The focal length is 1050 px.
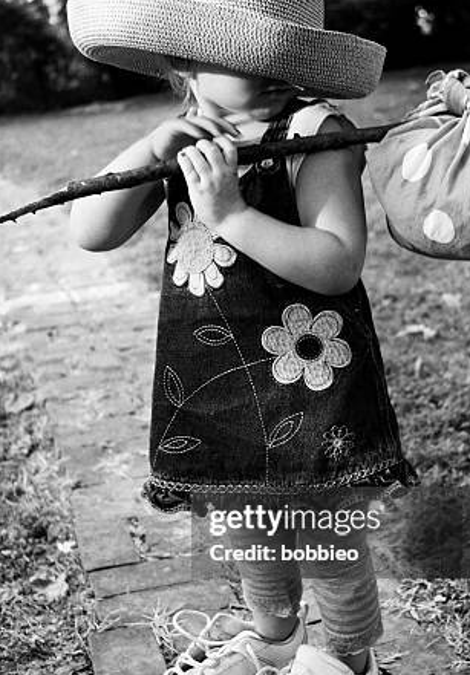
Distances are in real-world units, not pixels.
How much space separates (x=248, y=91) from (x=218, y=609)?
1.06m

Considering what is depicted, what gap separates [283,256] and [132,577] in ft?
3.27

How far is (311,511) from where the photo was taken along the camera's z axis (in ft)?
5.41

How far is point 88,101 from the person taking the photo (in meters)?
12.3

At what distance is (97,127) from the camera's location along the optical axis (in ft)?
32.0

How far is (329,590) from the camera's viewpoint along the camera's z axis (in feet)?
5.56

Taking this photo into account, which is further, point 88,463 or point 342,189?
point 88,463

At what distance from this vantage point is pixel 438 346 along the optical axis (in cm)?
332

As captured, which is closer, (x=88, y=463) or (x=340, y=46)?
(x=340, y=46)

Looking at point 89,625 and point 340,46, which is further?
point 89,625

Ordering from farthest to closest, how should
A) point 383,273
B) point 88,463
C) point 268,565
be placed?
point 383,273 → point 88,463 → point 268,565

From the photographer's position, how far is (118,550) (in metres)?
2.29

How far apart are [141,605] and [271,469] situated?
2.12ft

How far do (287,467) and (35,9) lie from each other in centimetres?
1155

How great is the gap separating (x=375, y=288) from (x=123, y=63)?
2.41 m

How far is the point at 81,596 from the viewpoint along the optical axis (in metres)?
2.14

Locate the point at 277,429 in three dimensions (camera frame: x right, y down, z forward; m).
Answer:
(0.06, 0.14, 1.57)

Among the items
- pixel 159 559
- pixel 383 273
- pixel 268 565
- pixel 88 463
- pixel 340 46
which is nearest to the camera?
pixel 340 46

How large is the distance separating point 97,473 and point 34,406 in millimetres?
587

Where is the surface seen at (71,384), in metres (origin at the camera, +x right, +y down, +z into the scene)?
(-0.51, 0.15, 3.27)

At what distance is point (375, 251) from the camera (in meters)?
4.47

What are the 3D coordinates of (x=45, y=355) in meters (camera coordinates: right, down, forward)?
(-0.64, 0.06, 3.54)

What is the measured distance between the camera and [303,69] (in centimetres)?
144
